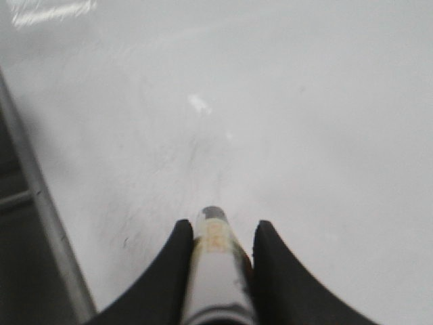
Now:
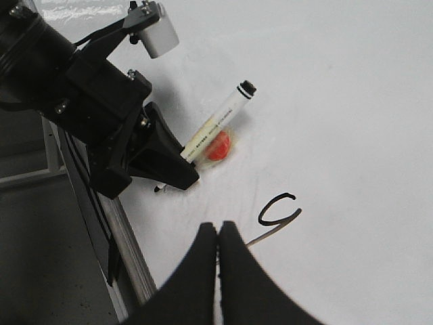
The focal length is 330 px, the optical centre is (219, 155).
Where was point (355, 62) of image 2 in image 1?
[327, 86]
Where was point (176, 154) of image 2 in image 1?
moved
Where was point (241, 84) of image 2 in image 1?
moved
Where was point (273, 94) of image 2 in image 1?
[240, 125]
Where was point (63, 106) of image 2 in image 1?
moved
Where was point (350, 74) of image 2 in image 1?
[323, 99]
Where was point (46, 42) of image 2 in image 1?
moved
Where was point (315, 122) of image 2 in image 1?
[288, 157]
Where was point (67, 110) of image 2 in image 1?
moved
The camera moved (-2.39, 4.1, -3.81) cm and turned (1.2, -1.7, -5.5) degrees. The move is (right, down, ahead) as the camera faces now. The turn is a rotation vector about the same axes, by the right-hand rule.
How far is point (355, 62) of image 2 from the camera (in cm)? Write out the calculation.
In image 1: (327, 86)
Lens distortion: small
Corrected for the turn = (327, 86) rotated by (-1.2, 1.7, 5.5) degrees = (343, 104)
Shift in y = 104 - 62 = 42 px
Pixels from centre = 104 - 155 = -51 px
Depth = (focal length * move down - pixels from centre * move ahead) / shift = (330 * 4.1 - (-51) * (-3.81)) / 42 = (1353 - 194.31) / 42 = 1158.69 / 42 = 27.6 cm
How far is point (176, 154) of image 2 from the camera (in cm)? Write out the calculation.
In image 1: it moved, so can't triangulate
Depth ~ 30.5 cm
